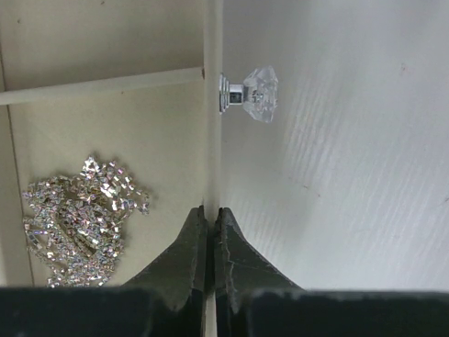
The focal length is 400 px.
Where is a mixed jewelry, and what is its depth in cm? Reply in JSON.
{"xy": [81, 220], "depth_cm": 15.9}
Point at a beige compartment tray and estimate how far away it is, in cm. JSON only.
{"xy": [103, 5], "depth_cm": 13.7}
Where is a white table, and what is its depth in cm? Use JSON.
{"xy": [398, 187], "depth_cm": 21.6}
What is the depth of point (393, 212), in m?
0.220
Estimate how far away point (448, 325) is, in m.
0.032
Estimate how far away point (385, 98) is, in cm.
20.3
